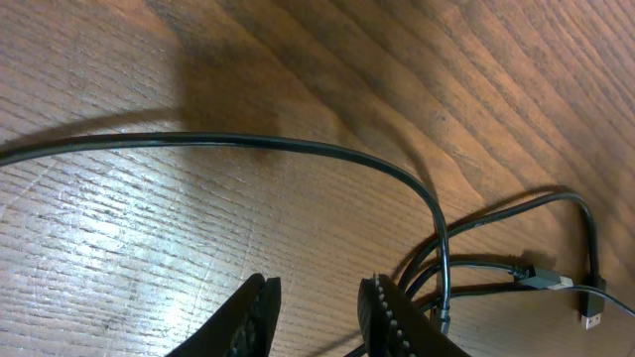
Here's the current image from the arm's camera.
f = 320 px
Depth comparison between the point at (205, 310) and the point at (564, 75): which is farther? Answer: the point at (564, 75)
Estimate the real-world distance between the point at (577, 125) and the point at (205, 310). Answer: 215 mm
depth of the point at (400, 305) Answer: 73 mm
